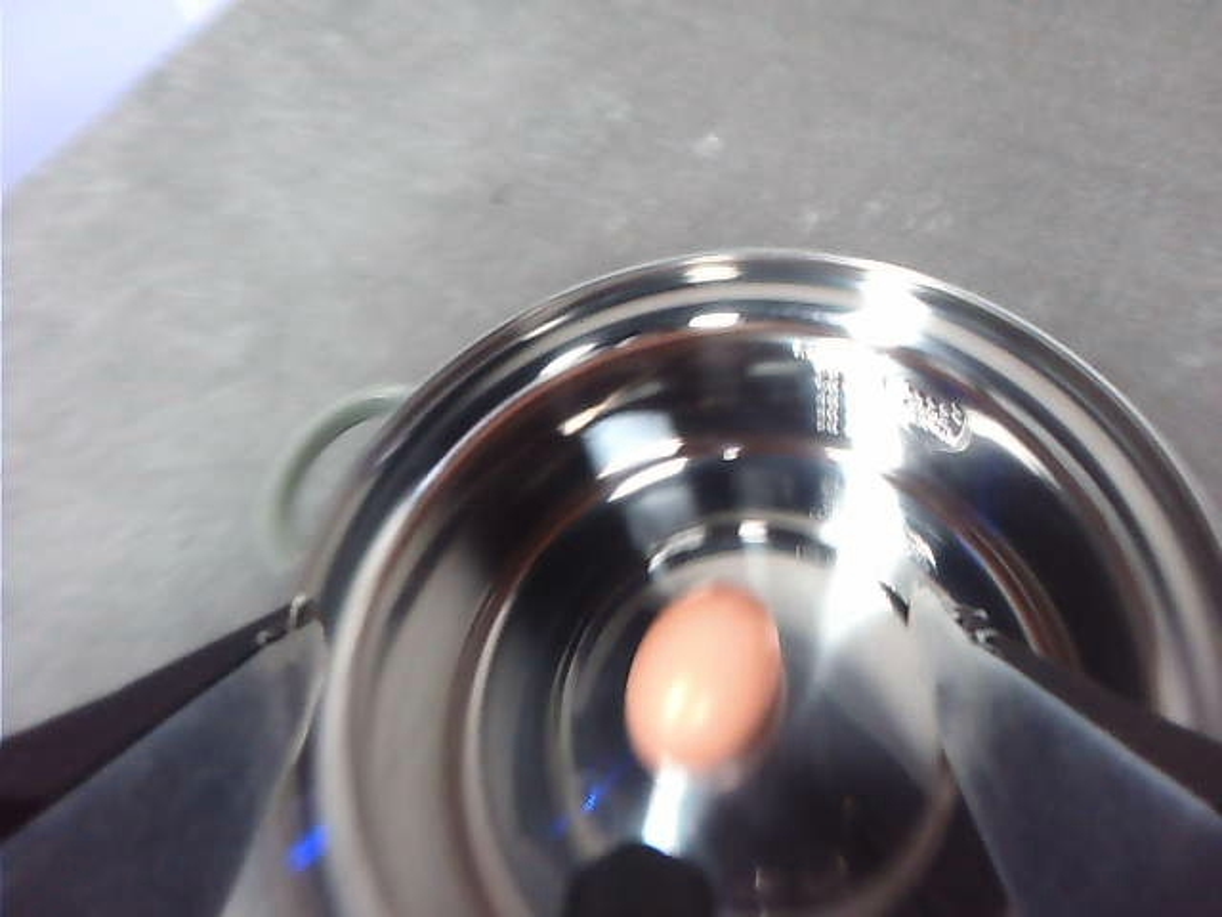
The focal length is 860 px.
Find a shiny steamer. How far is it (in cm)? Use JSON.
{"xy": [726, 268], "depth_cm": 24.6}
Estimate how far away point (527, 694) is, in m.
0.28
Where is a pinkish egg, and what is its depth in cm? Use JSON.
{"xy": [705, 677], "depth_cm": 24.9}
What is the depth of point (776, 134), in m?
0.46
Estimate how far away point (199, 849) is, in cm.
9.8
